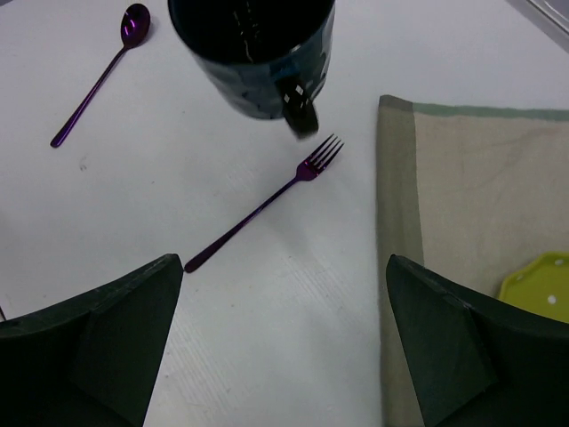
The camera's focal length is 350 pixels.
Input: Estimate how far from the lens the spot at pixel (353, 83) is. I need it in cm.
Output: 41.5 cm
Input: Quick one: depth of the spot at pixel (72, 373)? I need it in cm.
Output: 7.5 cm
Input: Depth estimate for the spot at pixel (171, 276), please. I need it in cm.
Output: 13.6 cm
Input: Tell me how far into the scene the spot at pixel (82, 116) sits, measured from the camera. I need it in cm.
Output: 41.1 cm
Input: Do you think the spot at pixel (419, 17) or the spot at pixel (259, 215) is closer to the camera?
Output: the spot at pixel (259, 215)
Input: Any idea how far the spot at pixel (429, 123) is from the spot at pixel (82, 116)? I need it in cm.
Output: 40.3 cm
Input: Compute the depth of the spot at pixel (429, 123) in camera coordinates. I need it in cm.
Output: 39.0 cm
Input: How far apart, point to point, are the spot at pixel (72, 373) and the spot at pixel (171, 276)? I need it in cm.
Output: 6.3 cm
